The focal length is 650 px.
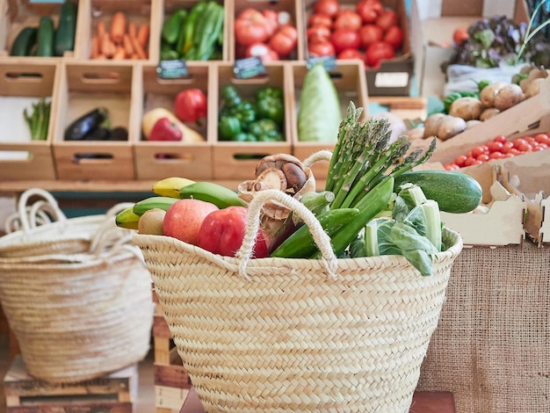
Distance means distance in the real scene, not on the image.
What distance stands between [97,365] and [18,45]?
5.35 feet

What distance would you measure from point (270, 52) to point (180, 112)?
0.54 m

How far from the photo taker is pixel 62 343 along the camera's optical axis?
2.33 metres

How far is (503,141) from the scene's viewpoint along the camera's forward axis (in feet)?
5.99

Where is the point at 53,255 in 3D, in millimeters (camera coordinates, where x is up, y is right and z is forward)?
(-166, -753, 2195)

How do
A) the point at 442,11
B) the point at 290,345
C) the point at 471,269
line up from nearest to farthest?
the point at 290,345 → the point at 471,269 → the point at 442,11

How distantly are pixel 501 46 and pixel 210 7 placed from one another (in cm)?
140

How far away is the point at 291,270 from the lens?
903 mm

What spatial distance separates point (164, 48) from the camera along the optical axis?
125 inches

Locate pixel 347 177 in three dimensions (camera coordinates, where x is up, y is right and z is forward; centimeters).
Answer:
(5, 12, 104)

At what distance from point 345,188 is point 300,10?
7.66 ft

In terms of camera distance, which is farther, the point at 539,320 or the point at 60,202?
the point at 60,202

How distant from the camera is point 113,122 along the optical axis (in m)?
3.13

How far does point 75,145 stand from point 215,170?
60 centimetres

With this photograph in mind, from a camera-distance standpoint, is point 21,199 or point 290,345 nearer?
point 290,345

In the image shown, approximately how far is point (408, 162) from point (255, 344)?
15.3 inches

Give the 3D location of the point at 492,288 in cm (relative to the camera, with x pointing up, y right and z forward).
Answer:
(-17, 46, 137)

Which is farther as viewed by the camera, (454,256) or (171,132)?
(171,132)

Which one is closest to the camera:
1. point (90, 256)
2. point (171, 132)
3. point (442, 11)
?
point (90, 256)

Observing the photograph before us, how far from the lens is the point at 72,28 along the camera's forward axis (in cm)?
312

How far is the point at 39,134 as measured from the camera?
2.93 m

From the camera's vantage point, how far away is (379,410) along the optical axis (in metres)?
1.00

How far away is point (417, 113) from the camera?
3.10 metres
